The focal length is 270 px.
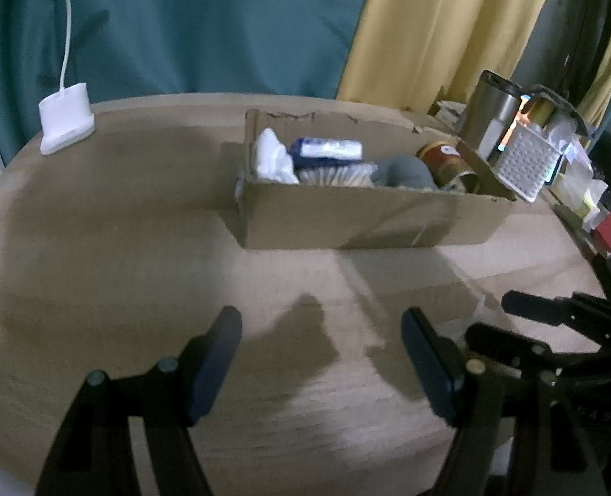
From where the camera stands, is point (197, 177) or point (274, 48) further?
point (274, 48)

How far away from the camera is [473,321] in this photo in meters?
0.19

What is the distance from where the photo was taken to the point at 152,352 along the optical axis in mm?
142

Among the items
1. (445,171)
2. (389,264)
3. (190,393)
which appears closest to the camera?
(190,393)

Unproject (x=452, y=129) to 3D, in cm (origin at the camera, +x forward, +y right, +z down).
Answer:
(50.5, 32.9, -26.6)

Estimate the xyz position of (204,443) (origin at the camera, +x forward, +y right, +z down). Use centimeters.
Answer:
(11.4, -5.7, 10.8)

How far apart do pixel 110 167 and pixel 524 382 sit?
15.18 inches

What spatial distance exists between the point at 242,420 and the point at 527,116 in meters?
0.58

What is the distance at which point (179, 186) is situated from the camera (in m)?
0.25

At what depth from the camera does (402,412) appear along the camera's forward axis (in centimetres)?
14.1

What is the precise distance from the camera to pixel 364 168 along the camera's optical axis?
0.24 m

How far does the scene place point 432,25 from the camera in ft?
1.13

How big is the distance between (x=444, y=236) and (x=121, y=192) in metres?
0.32

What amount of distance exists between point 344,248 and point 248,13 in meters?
0.43

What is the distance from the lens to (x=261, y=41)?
1.231 feet

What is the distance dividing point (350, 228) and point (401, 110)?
482mm

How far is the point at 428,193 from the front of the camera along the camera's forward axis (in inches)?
6.99

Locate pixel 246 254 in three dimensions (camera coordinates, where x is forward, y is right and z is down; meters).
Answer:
(0.205, -0.045, 0.005)

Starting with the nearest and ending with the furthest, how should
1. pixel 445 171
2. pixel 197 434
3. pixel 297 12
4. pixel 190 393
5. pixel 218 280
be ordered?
pixel 190 393, pixel 197 434, pixel 218 280, pixel 445 171, pixel 297 12

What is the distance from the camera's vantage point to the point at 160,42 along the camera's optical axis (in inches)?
12.78

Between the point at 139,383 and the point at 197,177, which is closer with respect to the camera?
the point at 139,383

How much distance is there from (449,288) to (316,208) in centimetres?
13.8
